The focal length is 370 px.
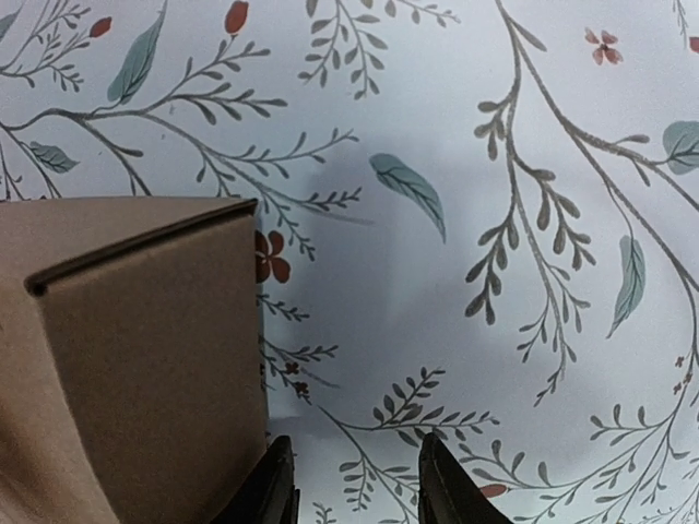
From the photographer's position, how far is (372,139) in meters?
0.081

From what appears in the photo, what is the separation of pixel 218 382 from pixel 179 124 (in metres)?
0.065

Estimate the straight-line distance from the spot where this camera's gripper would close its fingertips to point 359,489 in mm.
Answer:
26

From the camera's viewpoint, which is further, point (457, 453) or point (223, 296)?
point (457, 453)

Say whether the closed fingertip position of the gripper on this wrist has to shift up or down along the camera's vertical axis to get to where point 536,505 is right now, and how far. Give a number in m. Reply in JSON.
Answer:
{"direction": "down", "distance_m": 0.034}

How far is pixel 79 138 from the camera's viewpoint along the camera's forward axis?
9.0 centimetres

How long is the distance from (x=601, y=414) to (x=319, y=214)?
0.335 ft

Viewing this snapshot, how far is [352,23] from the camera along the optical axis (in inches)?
2.96

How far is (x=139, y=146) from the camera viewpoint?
8.8 centimetres

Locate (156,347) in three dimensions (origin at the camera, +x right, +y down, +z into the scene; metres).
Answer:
(-0.033, 0.015, 0.056)

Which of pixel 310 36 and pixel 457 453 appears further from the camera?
pixel 457 453

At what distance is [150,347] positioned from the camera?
54 mm

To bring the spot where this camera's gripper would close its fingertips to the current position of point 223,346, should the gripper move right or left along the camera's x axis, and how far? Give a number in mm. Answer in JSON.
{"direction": "left", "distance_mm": 29}

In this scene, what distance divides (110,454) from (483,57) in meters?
0.107

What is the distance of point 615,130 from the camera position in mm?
72

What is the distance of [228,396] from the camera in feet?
0.265

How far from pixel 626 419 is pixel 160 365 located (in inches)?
5.11

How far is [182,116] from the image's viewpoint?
0.085 m

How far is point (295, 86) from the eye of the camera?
0.080 metres

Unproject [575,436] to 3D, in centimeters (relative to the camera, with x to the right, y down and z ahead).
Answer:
(7.0, 5.5, 9.2)

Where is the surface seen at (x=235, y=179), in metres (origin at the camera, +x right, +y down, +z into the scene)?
(-0.028, -0.020, 0.087)

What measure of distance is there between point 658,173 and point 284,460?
120 mm

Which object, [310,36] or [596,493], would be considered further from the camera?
[596,493]

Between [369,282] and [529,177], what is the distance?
0.149ft

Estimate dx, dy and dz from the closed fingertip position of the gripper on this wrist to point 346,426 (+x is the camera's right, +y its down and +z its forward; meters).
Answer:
(-0.002, -0.005, 0.007)
